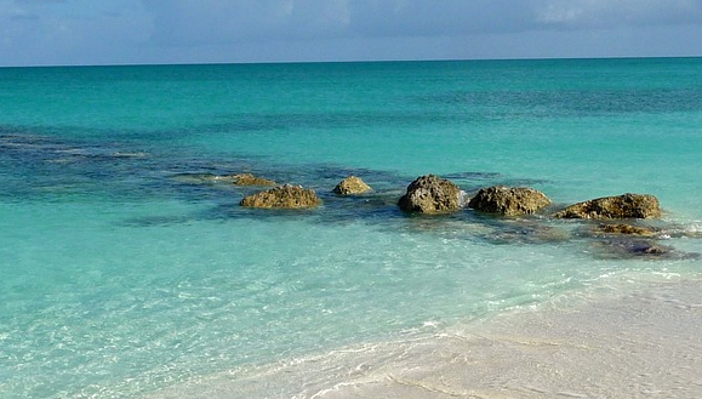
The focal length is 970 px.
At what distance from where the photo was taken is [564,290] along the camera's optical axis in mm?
12054

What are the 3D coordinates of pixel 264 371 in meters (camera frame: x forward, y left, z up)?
(9.37, 0.79, -1.61)

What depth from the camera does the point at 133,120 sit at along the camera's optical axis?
46160 mm

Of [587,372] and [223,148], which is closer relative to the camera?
[587,372]

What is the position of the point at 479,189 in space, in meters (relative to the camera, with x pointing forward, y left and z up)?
(20.12, -2.70, 0.20)

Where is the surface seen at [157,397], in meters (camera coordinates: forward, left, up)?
(8.86, 1.67, -1.72)

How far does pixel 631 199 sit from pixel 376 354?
9.09m

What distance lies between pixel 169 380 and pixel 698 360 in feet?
16.1

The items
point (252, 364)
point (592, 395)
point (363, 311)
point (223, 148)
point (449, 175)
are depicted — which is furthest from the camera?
point (223, 148)

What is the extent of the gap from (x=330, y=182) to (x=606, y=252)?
995 centimetres

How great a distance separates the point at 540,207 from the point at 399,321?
310 inches

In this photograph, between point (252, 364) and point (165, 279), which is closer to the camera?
point (252, 364)

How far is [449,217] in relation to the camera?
57.5ft

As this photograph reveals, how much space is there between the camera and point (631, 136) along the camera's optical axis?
32501 millimetres

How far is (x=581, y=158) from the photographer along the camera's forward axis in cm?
2632

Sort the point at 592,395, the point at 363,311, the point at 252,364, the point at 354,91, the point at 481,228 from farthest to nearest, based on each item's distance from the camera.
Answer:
the point at 354,91
the point at 481,228
the point at 363,311
the point at 252,364
the point at 592,395

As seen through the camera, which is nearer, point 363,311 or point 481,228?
point 363,311

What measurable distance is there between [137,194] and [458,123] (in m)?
21.7

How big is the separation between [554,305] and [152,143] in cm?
2473

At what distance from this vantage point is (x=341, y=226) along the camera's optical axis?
671 inches

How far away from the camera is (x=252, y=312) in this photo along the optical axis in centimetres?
1152

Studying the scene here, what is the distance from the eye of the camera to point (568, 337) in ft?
32.5

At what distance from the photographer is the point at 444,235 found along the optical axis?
1583 centimetres
